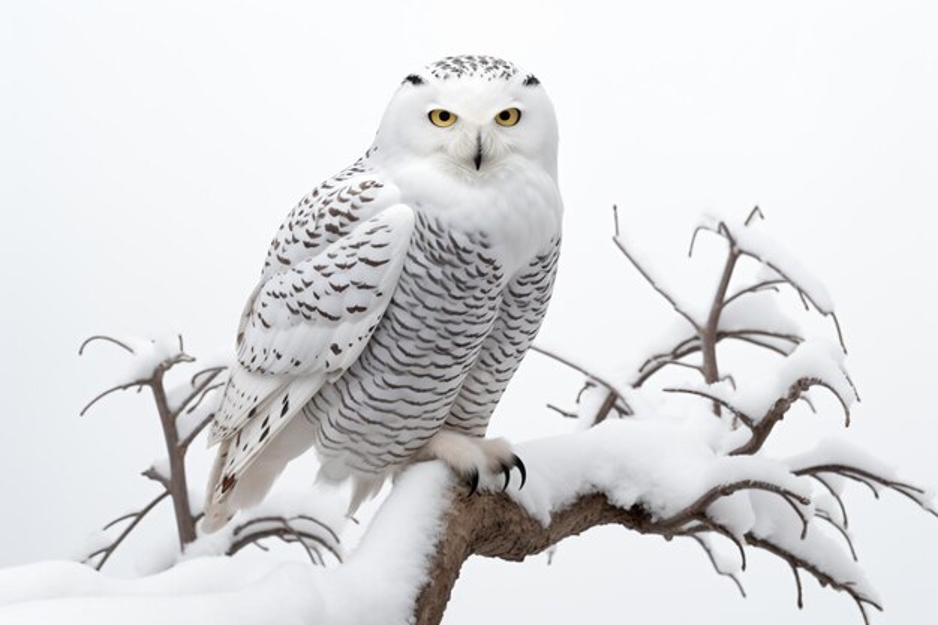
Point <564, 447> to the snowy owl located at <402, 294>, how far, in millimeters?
266 mm.
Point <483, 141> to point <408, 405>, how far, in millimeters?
270 mm.
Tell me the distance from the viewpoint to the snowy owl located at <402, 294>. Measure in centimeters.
168.2 cm.
